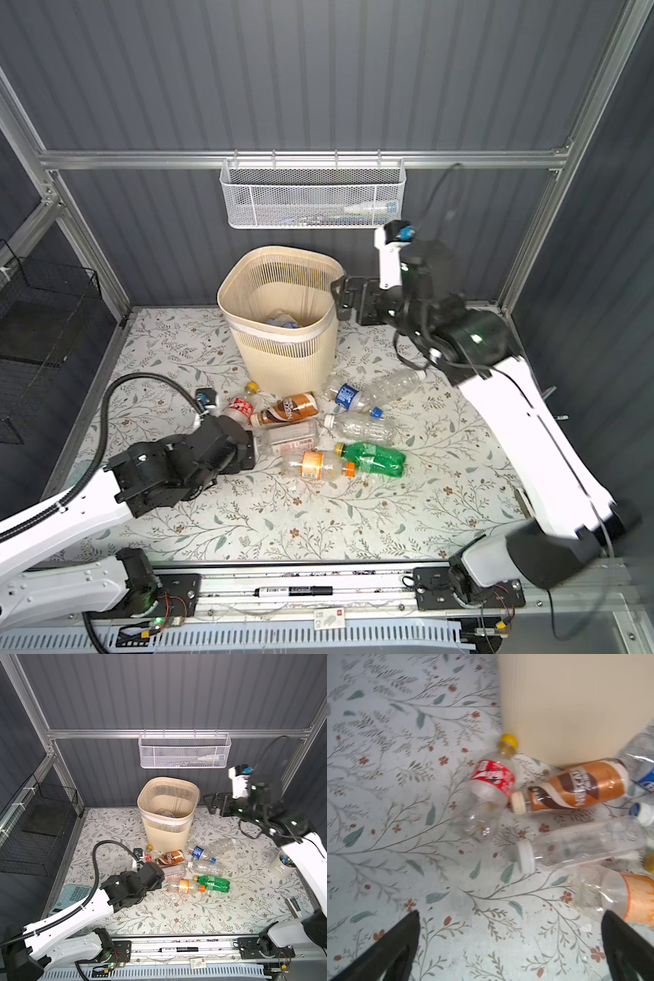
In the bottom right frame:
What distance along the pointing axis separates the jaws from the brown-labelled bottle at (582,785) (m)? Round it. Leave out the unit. 0.18
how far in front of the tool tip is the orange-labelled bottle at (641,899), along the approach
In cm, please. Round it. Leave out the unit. 8
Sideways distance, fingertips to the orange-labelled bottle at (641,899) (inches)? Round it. right by 6
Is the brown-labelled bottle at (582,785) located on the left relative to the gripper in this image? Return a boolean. False
